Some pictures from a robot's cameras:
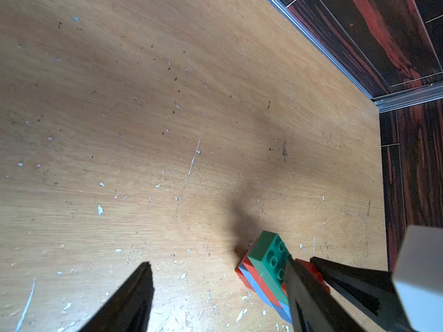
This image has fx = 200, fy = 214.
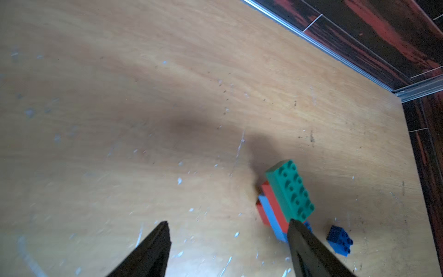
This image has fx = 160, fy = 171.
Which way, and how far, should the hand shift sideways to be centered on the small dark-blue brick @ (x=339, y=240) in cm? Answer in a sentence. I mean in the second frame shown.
Relative to the jaws, the side-to-side position of the small dark-blue brick @ (x=339, y=240) is 20.0 centimetres right.
